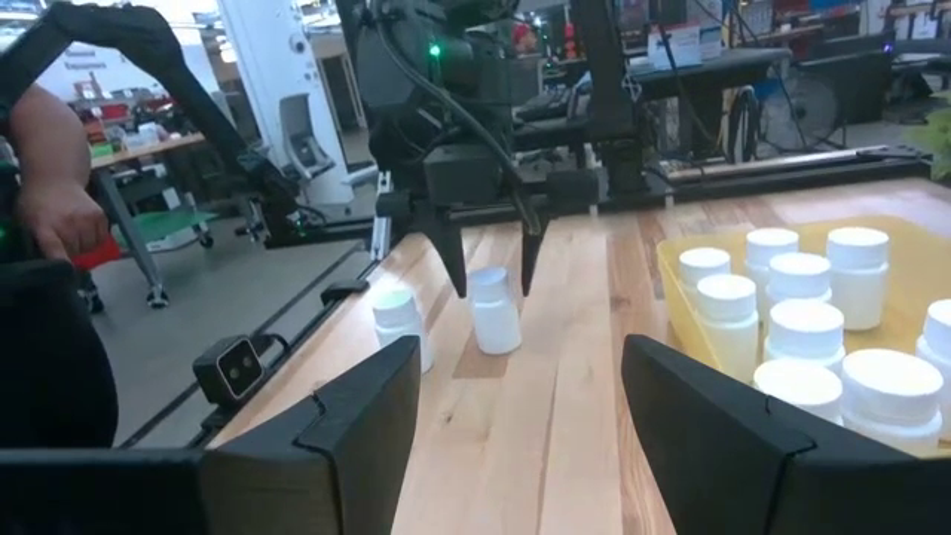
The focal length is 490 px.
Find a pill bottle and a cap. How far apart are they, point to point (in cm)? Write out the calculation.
Pill bottle: pixel (397, 317), depth ≈ 39.5 cm
Cap: pixel (856, 245), depth ≈ 33.8 cm
Difference in the image plane ≈ 33.8 cm
Depth difference = 39.5 − 33.8 = 5.7 cm
Distance = √(difference in the image plane² + depth difference²) = √(33.8² + 5.7²) = 34.3 cm
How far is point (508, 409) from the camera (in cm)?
35.9
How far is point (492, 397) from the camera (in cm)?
37.5
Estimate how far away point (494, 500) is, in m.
0.29
